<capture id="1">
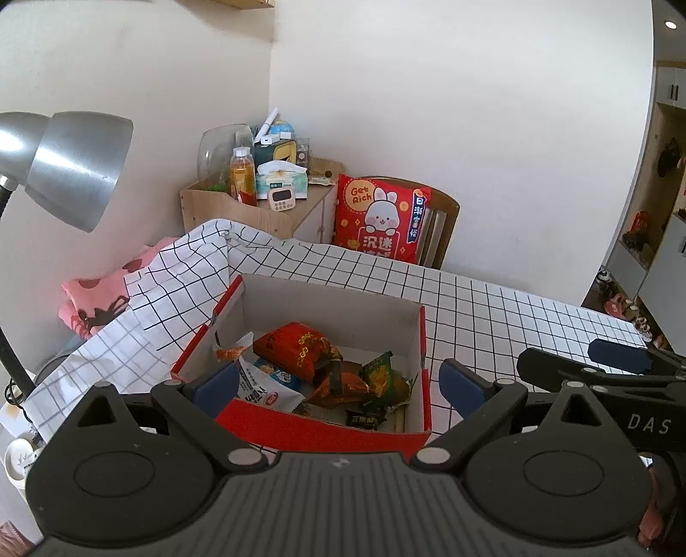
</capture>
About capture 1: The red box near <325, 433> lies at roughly 28.9 cm from the camera.
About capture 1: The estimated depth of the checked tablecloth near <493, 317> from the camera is 59.5 cm.
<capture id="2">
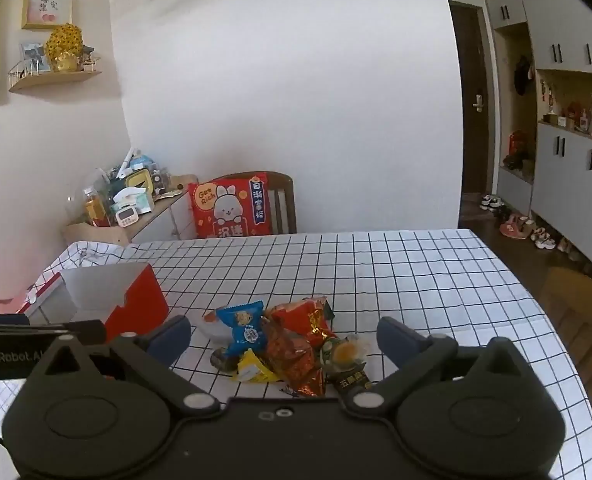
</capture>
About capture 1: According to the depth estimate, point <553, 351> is 52.0 cm from the camera.
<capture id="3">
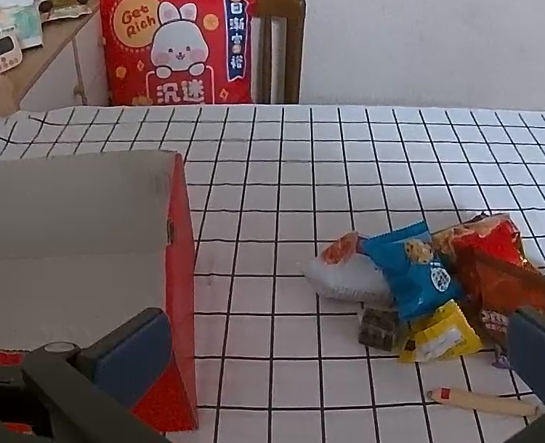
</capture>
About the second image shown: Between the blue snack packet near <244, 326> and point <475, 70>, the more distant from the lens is point <475, 70>.
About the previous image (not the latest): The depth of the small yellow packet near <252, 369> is 32.9 cm.
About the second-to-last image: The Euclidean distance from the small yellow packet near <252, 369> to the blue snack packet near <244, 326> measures 5.7 cm.
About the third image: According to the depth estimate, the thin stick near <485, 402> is 36.3 cm from the camera.
